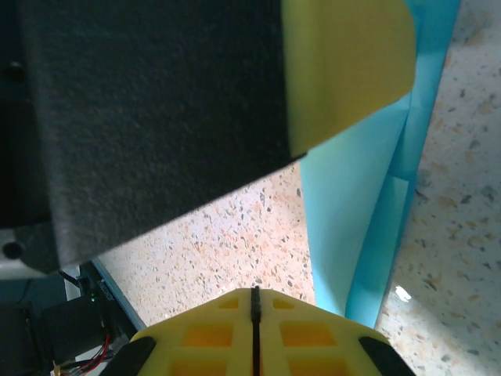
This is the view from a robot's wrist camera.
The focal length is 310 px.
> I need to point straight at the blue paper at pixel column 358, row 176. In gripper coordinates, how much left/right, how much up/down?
1.3 inches right, 1.3 inches up
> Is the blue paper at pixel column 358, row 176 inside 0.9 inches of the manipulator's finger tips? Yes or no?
no
